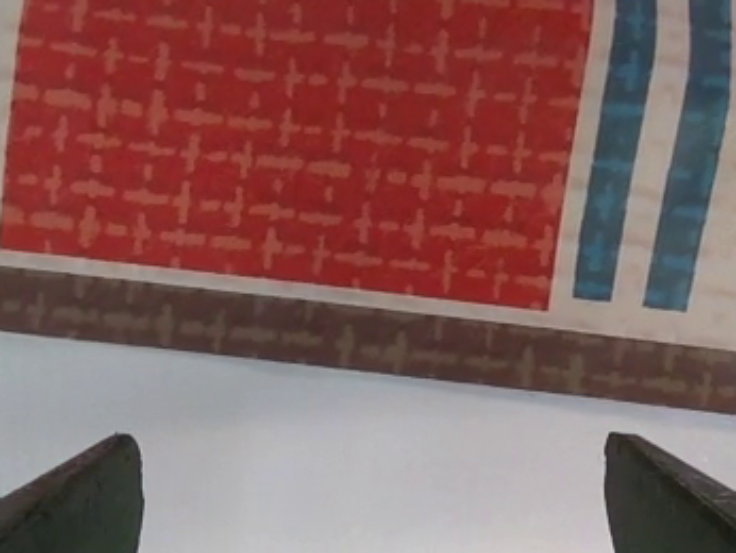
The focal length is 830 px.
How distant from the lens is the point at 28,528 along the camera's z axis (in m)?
0.101

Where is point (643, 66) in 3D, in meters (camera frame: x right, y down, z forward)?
(0.076, -0.057, 0.233)

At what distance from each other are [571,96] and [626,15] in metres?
0.027

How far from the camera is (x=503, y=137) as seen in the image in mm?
233

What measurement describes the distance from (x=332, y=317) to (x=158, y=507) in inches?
2.85

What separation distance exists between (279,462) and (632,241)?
11.6cm

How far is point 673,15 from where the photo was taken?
234mm

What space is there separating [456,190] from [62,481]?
0.143m

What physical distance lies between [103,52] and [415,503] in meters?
0.153

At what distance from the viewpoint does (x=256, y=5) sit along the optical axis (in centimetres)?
23.6

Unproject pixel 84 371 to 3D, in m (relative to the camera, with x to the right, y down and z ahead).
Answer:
(-0.080, 0.027, 0.232)

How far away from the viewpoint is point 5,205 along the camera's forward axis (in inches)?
9.25

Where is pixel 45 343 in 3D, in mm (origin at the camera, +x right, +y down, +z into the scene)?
(-90, 19, 233)

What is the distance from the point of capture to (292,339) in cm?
23.1

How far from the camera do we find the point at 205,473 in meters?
0.229

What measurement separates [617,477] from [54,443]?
0.526 feet

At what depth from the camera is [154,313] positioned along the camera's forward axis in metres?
0.232

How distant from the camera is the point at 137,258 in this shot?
0.233 m
